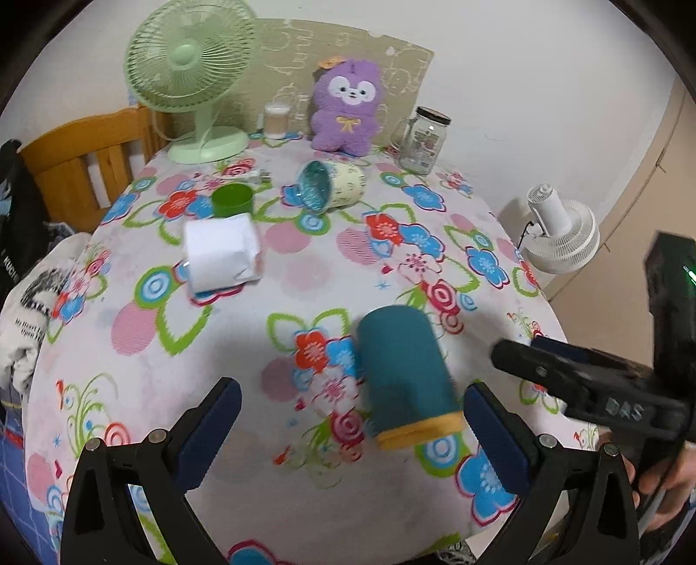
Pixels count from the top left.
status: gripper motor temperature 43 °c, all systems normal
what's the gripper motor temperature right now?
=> the gripper motor is at 43 °c.
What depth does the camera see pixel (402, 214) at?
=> The depth is 15.3 inches.
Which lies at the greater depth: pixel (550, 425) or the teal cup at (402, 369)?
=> Pixel (550, 425) lies farther out.
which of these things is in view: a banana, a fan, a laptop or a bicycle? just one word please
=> fan
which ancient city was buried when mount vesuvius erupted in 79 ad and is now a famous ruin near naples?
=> it was pompeii.
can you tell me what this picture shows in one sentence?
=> a black gripper is over a table with a flowery cloth, where there's a teal cylinder, a purple plush toy, a glass jar, some cups and a green fan.
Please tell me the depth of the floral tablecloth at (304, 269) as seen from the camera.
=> It's 11.0 inches away.
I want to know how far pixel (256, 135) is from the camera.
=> Estimated at 19.1 inches.
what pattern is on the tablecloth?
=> colorful flowers, leaves and circles
